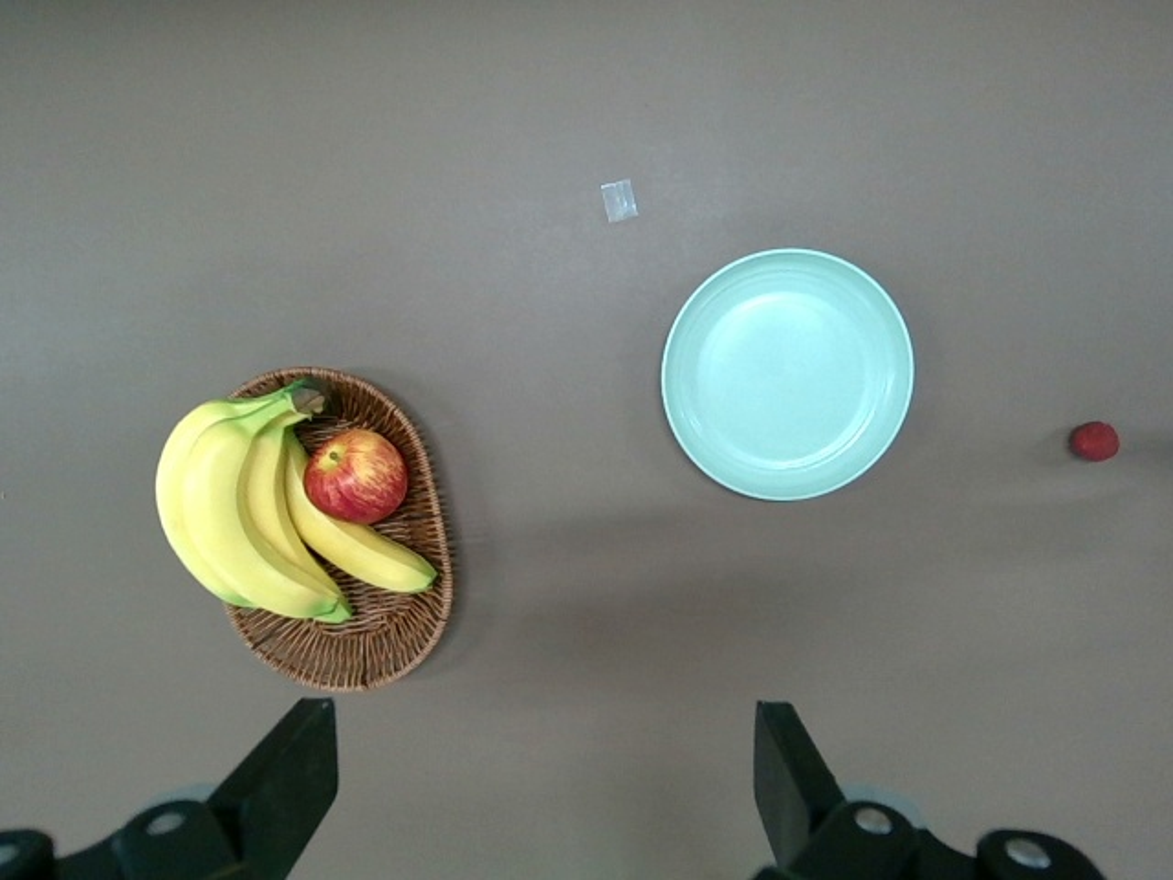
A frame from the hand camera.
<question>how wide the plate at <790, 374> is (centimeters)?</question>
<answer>19.7</answer>
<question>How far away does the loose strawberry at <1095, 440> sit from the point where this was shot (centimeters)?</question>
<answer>55.4</answer>
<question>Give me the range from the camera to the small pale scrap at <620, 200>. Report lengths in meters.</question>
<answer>0.567</answer>
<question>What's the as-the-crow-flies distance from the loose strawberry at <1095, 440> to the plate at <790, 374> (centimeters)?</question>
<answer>24.2</answer>
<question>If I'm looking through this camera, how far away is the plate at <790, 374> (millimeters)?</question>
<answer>574</answer>
